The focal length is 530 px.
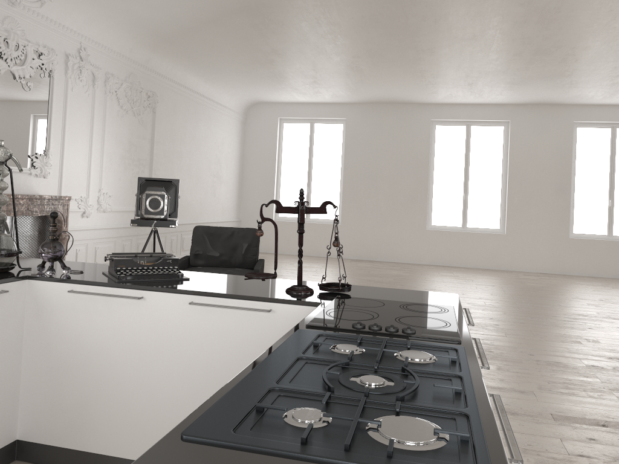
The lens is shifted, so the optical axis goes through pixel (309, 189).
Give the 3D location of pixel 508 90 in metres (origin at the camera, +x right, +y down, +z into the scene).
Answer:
(4.08, -2.02, 10.98)

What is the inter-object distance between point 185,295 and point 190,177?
8.68 m

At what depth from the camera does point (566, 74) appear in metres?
9.46

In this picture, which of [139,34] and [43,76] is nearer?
[43,76]

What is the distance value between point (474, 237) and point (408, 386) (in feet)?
38.6

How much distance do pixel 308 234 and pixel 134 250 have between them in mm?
5270

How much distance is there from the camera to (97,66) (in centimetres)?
770

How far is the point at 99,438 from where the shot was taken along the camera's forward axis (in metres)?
2.46

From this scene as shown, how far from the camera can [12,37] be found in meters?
6.13

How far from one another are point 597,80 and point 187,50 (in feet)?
24.3

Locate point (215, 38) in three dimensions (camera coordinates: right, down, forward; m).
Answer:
(-1.48, -2.37, 8.42)

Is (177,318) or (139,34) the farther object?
(139,34)

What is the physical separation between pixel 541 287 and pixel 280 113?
7.33 m

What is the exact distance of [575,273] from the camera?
11908 millimetres

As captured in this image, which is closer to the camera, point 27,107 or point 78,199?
point 27,107

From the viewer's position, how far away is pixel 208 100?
37.7 ft

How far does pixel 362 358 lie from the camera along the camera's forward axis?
1.45m

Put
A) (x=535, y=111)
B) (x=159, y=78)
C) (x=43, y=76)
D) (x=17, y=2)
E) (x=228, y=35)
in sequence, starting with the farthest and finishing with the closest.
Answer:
(x=535, y=111) > (x=159, y=78) > (x=228, y=35) > (x=43, y=76) > (x=17, y=2)

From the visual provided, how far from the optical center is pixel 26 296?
2.57 m

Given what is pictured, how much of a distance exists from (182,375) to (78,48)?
6.22 metres

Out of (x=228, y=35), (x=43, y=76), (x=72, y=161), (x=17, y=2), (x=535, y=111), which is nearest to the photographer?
(x=17, y=2)

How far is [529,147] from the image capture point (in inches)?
481

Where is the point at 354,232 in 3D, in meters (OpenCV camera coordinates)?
(1.10, 1.05, 13.05)
